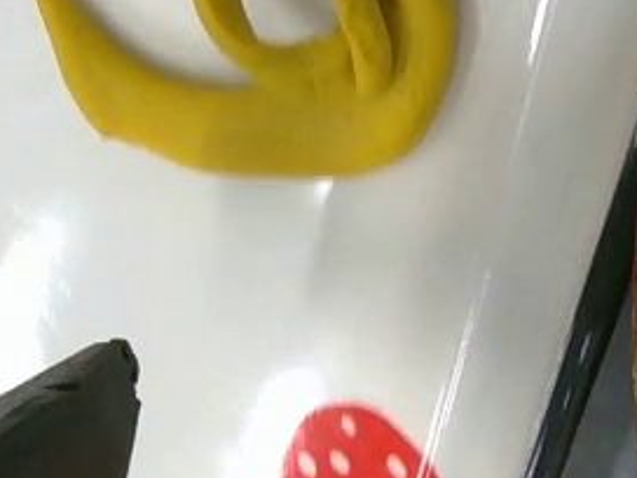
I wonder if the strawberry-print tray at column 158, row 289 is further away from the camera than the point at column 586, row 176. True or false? true
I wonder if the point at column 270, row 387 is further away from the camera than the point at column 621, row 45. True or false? true
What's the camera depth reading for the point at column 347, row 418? 18.6 cm
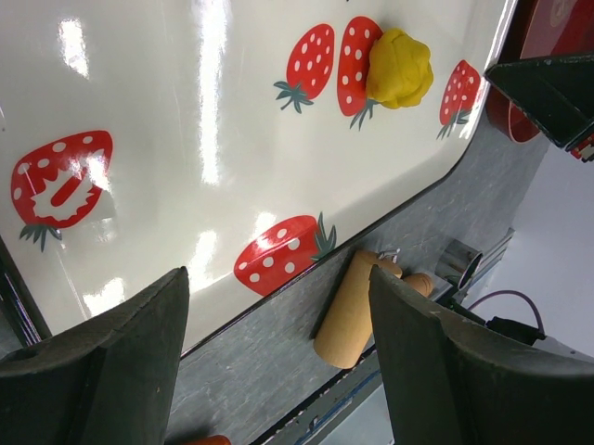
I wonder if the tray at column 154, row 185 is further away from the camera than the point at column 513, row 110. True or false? false
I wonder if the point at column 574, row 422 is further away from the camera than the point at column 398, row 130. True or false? false
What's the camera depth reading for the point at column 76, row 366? 6.5 cm
